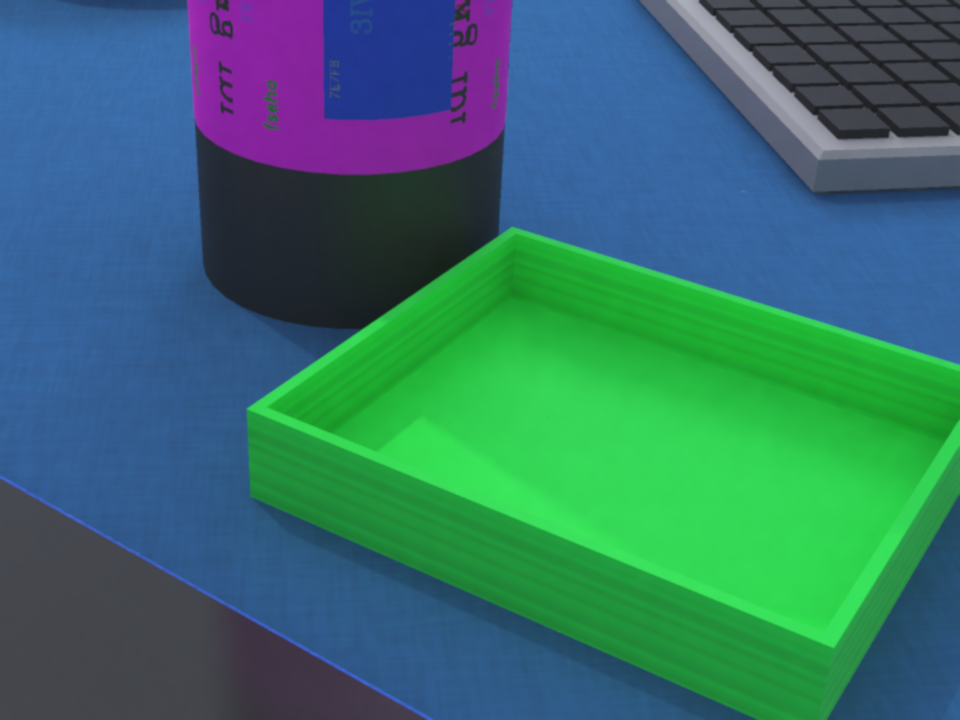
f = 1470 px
> Which is the far one, pixel column 663, row 642 or pixel column 48, row 345?
Pixel column 48, row 345
> Which is the far one, pixel column 206, row 190 or the tray at column 632, row 463?
Pixel column 206, row 190
> Which is the far one, pixel column 135, row 583 or pixel column 804, row 463?
Pixel column 804, row 463
> what depth is pixel column 627, row 611 at
9.9 inches
> From the camera, how far is pixel column 793, row 644?
9.3 inches
> Pixel column 663, row 642 to the tray at column 632, row 463, how far?
2.3 inches
> Taking depth into account, what's the distance between pixel column 206, row 190 and pixel column 627, row 611?
6.3 inches
